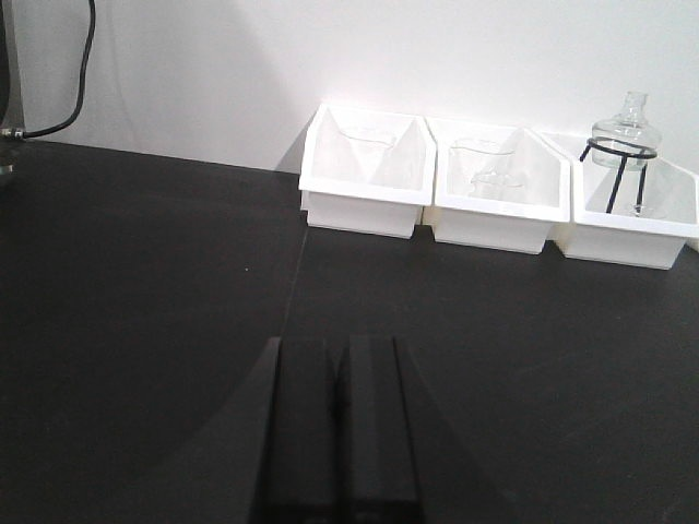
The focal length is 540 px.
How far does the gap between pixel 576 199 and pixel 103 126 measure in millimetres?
665

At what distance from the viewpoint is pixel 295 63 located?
2.512ft

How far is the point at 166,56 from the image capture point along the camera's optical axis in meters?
0.767

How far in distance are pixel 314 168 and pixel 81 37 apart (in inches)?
16.13

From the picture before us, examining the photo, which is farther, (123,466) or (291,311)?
(291,311)

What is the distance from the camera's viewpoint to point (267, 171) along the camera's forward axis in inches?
32.31

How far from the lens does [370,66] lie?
2.502ft

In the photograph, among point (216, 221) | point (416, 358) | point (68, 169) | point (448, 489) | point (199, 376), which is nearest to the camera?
point (448, 489)

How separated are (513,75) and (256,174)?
39.5 centimetres

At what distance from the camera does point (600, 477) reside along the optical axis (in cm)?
33.5

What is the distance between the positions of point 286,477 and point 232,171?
29.47 inches

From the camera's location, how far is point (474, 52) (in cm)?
75.0

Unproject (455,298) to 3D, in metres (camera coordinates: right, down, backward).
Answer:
(0.117, 0.059, -0.524)

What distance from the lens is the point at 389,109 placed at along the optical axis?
0.790 meters

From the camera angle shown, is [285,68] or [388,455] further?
[285,68]

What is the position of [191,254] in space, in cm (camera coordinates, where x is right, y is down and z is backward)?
(-14.5, 1.7, -54.3)

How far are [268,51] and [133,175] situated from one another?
0.829 feet

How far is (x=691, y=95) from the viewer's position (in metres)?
0.769

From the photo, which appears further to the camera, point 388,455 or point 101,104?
point 101,104

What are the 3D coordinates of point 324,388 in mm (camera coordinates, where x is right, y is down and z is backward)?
(-2, 27, -97)

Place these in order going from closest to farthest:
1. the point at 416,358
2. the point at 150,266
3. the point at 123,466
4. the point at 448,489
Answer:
1. the point at 448,489
2. the point at 123,466
3. the point at 416,358
4. the point at 150,266

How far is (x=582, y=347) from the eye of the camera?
47.0 cm

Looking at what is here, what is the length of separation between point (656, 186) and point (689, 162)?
170mm
